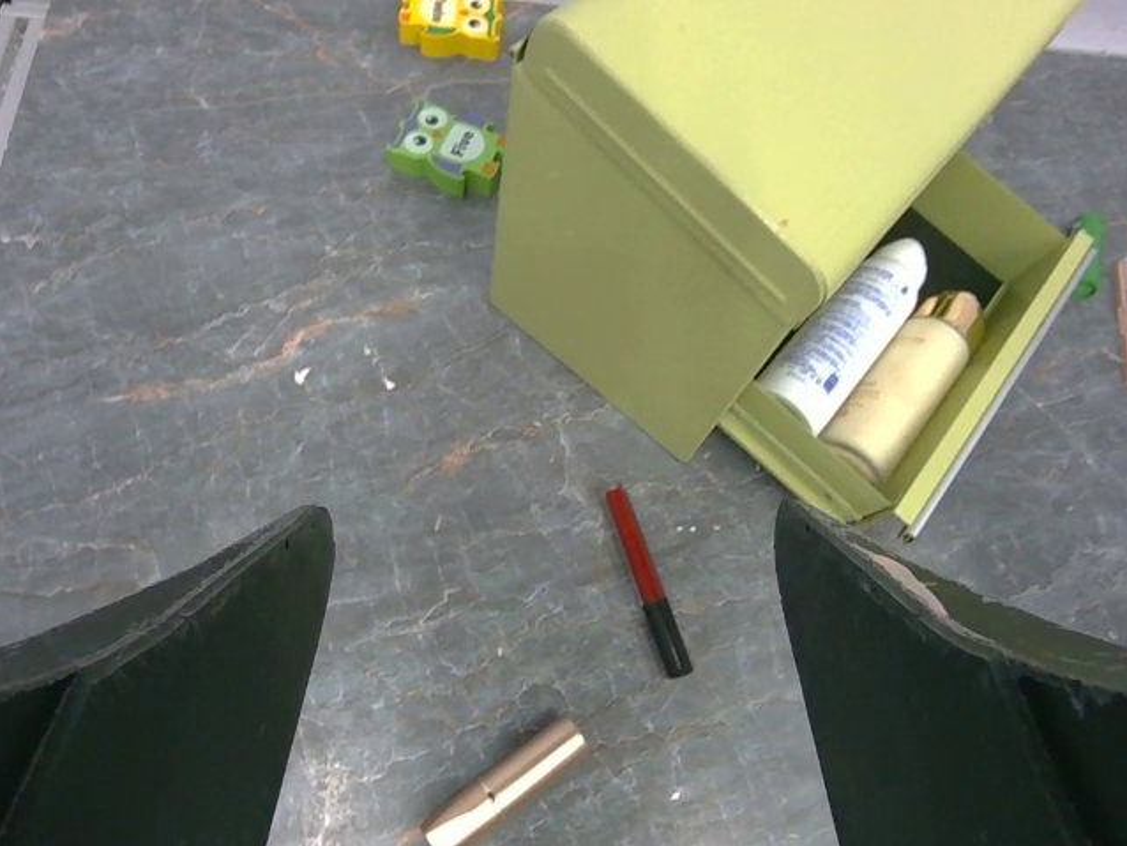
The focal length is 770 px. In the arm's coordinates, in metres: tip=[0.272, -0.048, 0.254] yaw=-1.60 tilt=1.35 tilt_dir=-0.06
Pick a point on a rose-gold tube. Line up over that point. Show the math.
Rose-gold tube: pixel (509, 781)
Spot straight below the gripper: (493, 691)
Offset right in the picture ≈ 0.007 m
Offset up in the picture ≈ -0.040 m
Picture right, in the arm's axes = (cos(yaw), sin(yaw)) = (cos(-1.60), sin(-1.60)) = (-0.029, -1.000)
Picture up, in the arm's axes = (-sin(yaw), cos(yaw)) = (1.000, -0.029)
Move = offset right × picture right + offset up × picture up = 0.007 × (-0.029, -1.000) + (-0.040) × (1.000, -0.029) = (-0.040, -0.006) m
New position = tip + move = (0.272, -0.048) + (-0.040, -0.006) = (0.232, -0.054) m
Length of the move = √((-0.040)² + (-0.006)²) = 0.040 m
Lined up before the move (within 0.02 m)? 0.040 ≥ 0.02, so no
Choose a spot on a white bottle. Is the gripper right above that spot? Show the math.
White bottle: pixel (822, 362)
Spot straight below the gripper: (493, 691)
Offset right in the picture ≈ 0.163 m
Offset up in the picture ≈ 0.157 m
Picture right, in the arm's axes = (cos(yaw), sin(yaw)) = (cos(-1.60), sin(-1.60)) = (-0.029, -1.000)
Picture up, in the arm's axes = (-sin(yaw), cos(yaw)) = (1.000, -0.029)
Move = offset right × picture right + offset up × picture up = 0.163 × (-0.029, -1.000) + 0.157 × (1.000, -0.029) = (0.152, -0.168) m
New position = tip + move = (0.272, -0.048) + (0.152, -0.168) = (0.424, -0.216) m
Length of the move = √(0.152² + (-0.168)²) = 0.227 m
Lined up (within 0.02 m)? 0.227 ≥ 0.02, so no
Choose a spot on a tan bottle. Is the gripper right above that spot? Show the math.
Tan bottle: pixel (884, 414)
Spot straight below the gripper: (493, 691)
Offset right in the picture ≈ 0.197 m
Offset up in the picture ≈ 0.133 m
Picture right, in the arm's axes = (cos(yaw), sin(yaw)) = (cos(-1.60), sin(-1.60)) = (-0.029, -1.000)
Picture up, in the arm's axes = (-sin(yaw), cos(yaw)) = (1.000, -0.029)
Move = offset right × picture right + offset up × picture up = 0.197 × (-0.029, -1.000) + 0.133 × (1.000, -0.029) = (0.127, -0.201) m
New position = tip + move = (0.272, -0.048) + (0.127, -0.201) = (0.399, -0.249) m
Length of the move = √(0.127² + (-0.201)²) = 0.238 m
Lined up (within 0.02 m)? 0.238 ≥ 0.02, so no
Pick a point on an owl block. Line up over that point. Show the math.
Owl block: pixel (447, 145)
Spot straight below the gripper: (493, 691)
Offset right in the picture ≈ -0.040 m
Offset up in the picture ≈ 0.321 m
Picture right, in the arm's axes = (cos(yaw), sin(yaw)) = (cos(-1.60), sin(-1.60)) = (-0.029, -1.000)
Picture up, in the arm's axes = (-sin(yaw), cos(yaw)) = (1.000, -0.029)
Move = offset right × picture right + offset up × picture up = -0.040 × (-0.029, -1.000) + 0.321 × (1.000, -0.029) = (0.322, 0.031) m
New position = tip + move = (0.272, -0.048) + (0.322, 0.031) = (0.594, -0.017) m
Length of the move = √(0.322² + 0.031²) = 0.323 m
Lined up before the move (within 0.02 m)? 0.323 ≥ 0.02, so no
